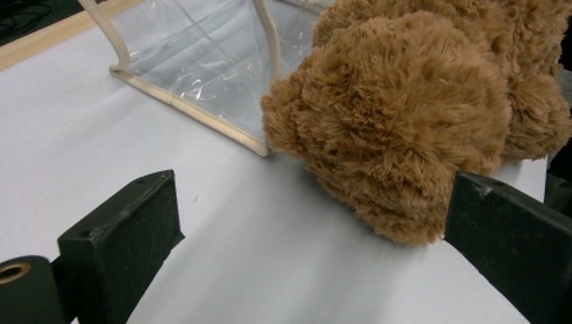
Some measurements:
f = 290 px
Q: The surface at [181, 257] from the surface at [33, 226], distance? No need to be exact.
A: 113 millimeters
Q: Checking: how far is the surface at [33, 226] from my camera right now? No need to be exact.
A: 210 millimeters
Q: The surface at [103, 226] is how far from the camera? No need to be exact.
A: 61 millimeters
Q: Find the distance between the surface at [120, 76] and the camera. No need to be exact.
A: 306 millimeters
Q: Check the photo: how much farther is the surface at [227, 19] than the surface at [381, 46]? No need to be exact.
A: 232 millimeters
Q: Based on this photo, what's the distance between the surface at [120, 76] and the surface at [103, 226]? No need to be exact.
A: 298 millimeters
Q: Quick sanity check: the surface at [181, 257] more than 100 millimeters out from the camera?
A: yep
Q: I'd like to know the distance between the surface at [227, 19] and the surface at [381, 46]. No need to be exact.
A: 291 millimeters
